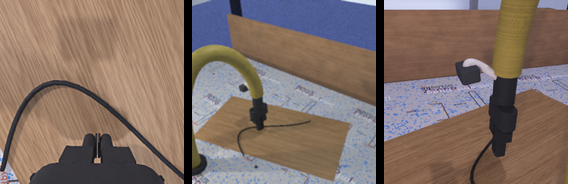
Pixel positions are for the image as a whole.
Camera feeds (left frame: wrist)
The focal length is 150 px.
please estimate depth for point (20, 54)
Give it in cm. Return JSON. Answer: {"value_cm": 18.9}
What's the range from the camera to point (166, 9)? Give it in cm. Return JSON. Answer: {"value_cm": 17.4}
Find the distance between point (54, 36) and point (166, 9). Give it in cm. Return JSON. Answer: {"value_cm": 12.5}
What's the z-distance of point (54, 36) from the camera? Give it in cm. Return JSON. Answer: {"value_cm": 18.5}
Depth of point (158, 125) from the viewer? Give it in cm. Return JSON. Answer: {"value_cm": 18.0}
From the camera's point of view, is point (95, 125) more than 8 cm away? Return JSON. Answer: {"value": true}
